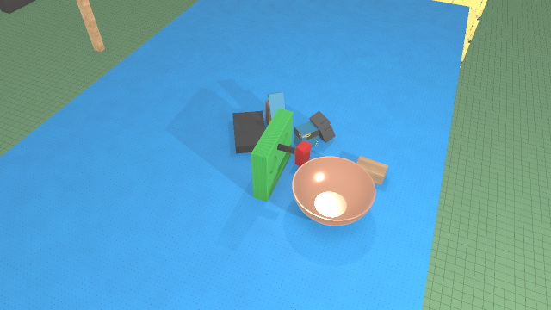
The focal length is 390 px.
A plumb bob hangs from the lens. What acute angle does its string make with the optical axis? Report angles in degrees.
approx. 44°

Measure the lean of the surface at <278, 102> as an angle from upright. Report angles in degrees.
approx. 32°

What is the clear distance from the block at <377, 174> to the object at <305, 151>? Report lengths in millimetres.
approx. 120 millimetres

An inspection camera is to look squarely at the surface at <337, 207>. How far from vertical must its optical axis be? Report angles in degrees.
approx. 0°

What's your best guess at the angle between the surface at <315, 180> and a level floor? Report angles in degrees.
approx. 45°

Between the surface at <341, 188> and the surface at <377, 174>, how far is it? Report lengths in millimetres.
approx. 96 millimetres

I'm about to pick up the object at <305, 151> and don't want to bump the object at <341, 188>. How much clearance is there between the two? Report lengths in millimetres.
approx. 42 millimetres

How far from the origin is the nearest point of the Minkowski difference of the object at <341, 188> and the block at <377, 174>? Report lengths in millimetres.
approx. 31 millimetres

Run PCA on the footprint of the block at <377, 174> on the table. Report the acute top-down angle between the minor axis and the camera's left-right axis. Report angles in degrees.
approx. 62°

